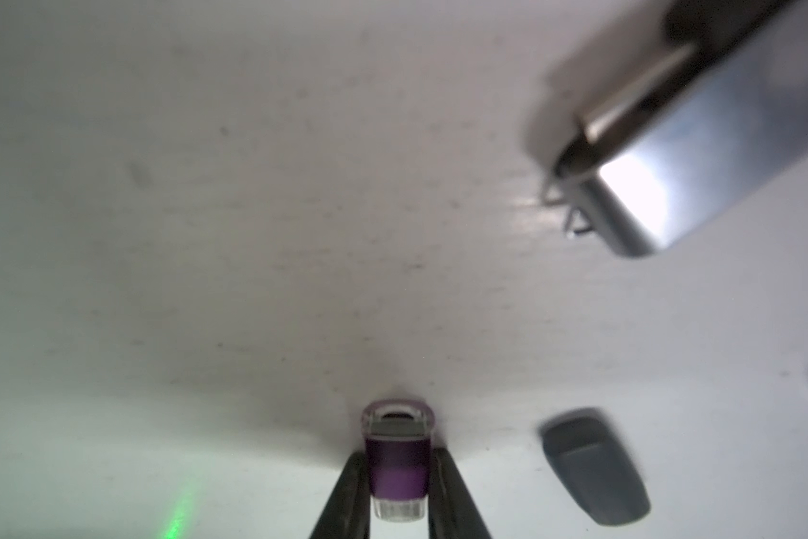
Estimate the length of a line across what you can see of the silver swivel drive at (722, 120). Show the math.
Actual size: about 2.0 cm
Edge pixels: (663, 33), (765, 182)
Apparent size = sqrt((765 - 663)^2 + (182 - 33)^2) = 181 px
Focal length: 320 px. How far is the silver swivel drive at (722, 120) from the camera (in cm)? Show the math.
Distance = focal length * actual size / apparent size = 320 * 2.0 / 181 = 3.5 cm
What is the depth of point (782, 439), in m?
0.089
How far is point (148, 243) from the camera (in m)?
0.052
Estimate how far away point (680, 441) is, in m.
0.089
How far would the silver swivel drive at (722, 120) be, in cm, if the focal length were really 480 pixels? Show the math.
Distance = focal length * actual size / apparent size = 480 * 2.0 / 181 = 5.3 cm
